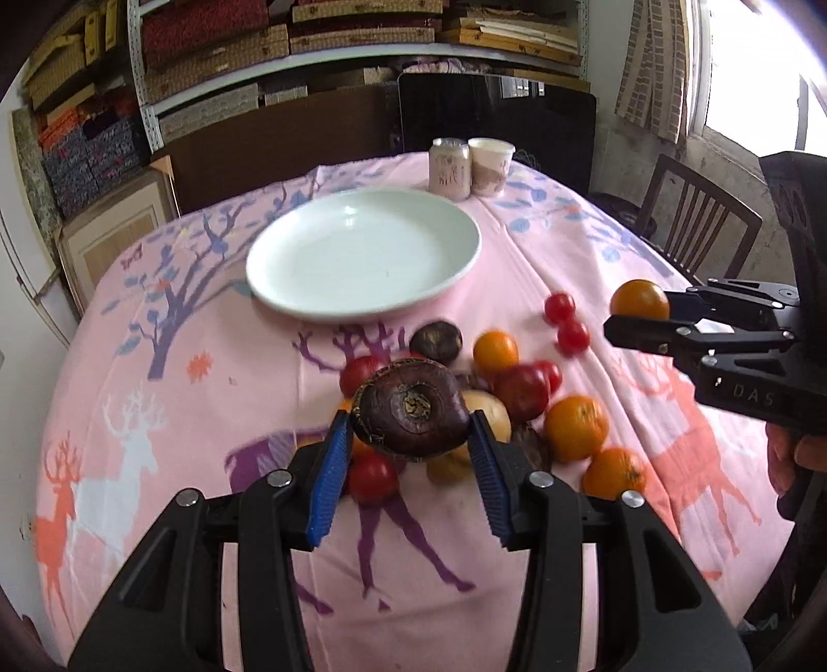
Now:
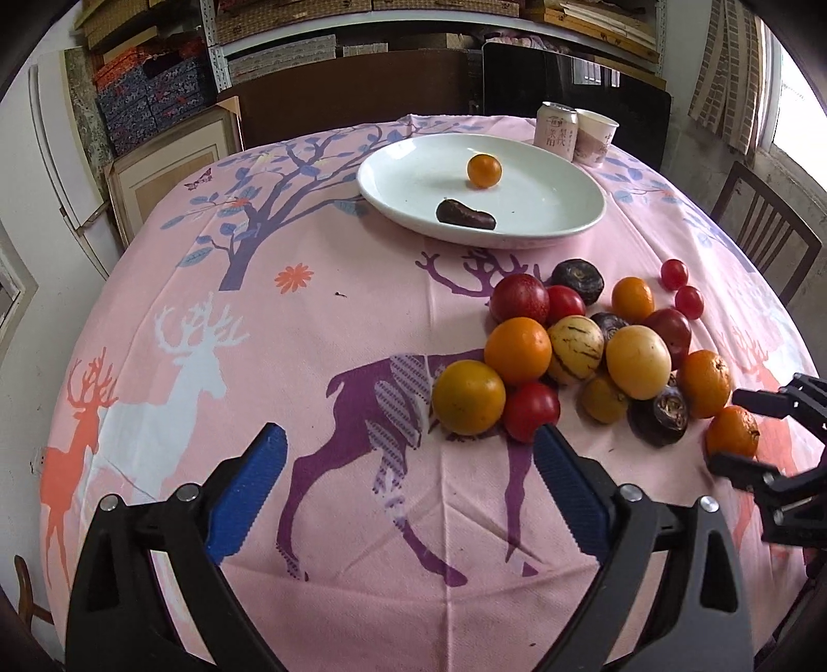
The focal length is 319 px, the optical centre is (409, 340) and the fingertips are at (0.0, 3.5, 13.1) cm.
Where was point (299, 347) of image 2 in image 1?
[204, 429]
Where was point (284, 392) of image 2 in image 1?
[196, 466]
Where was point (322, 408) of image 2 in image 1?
[222, 478]
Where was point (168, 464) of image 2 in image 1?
[126, 525]
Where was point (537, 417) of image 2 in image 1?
[371, 486]
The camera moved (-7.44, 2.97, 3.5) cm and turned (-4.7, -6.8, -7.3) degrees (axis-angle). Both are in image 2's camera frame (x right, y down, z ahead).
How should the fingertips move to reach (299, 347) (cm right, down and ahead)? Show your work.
Match in image 1: (204, 429)
Lens distortion: too large to triangulate
Depth ≈ 20.2 cm
Right of the camera ≈ -7.3 cm
Down from the camera ≈ 0.4 cm
From the fingertips = (right, down, depth) − fingertips = (-7.3, 0.4, 20.2) − (0.0, 3.5, 13.1) = (-7.3, -3.1, 7.1) cm
Between the fingers? no
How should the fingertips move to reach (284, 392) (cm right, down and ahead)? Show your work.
Match in image 1: (196, 466)
Lens distortion: too large to triangulate
Depth ≈ 18.2 cm
Right of the camera ≈ -7.6 cm
Down from the camera ≈ 3.2 cm
From the fingertips = (right, down, depth) − fingertips = (-7.6, 3.2, 18.2) − (0.0, 3.5, 13.1) = (-7.6, -0.3, 5.1) cm
Between the fingers? no
